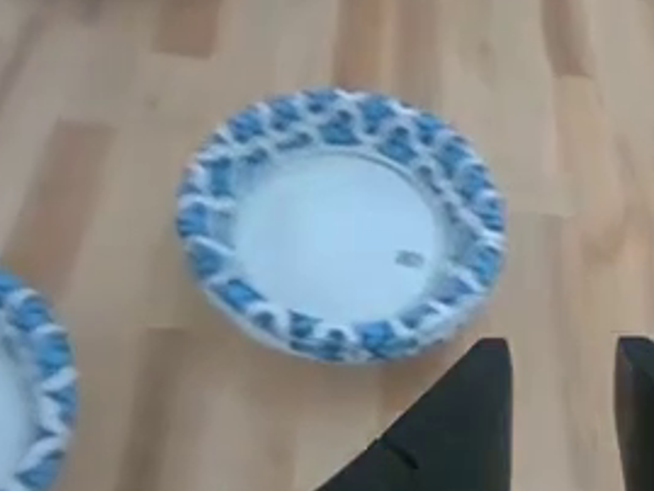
Q: Who's farther from the camera here, pixel [122, 441] or pixel [217, 15]?
A: pixel [217, 15]
Q: How far into the scene is pixel [166, 83], counting from the camera?
A: 58.8 centimetres
Q: What is the distance between the camera and pixel [178, 339]?
A: 47.0 centimetres
